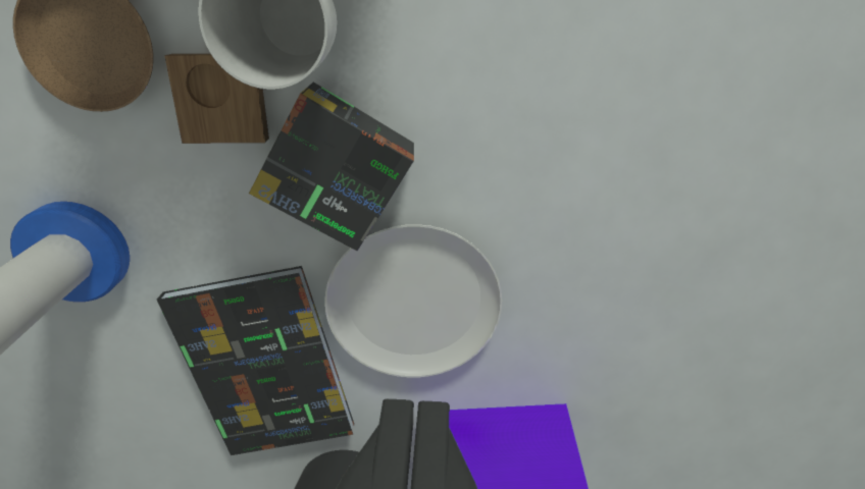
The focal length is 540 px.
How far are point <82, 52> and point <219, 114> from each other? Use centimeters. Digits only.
11.0

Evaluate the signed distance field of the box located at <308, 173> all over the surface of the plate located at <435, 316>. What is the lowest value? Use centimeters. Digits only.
0.7

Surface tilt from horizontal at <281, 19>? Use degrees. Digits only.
0

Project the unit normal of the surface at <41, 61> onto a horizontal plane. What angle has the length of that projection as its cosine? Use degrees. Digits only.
45

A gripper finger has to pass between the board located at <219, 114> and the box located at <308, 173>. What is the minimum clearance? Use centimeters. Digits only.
1.0

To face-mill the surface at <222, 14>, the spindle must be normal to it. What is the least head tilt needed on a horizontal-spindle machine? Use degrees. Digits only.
3

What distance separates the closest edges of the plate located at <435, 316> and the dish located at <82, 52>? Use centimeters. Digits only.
20.0

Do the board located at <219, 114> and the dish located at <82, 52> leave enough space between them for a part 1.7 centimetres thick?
No.

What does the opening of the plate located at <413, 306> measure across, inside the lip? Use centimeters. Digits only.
16.0

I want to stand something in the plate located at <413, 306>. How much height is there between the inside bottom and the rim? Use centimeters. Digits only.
1.2

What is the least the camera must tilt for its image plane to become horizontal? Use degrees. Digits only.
25

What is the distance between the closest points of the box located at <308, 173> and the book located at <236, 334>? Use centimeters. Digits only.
6.5

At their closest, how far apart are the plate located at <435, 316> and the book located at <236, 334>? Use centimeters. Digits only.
1.2

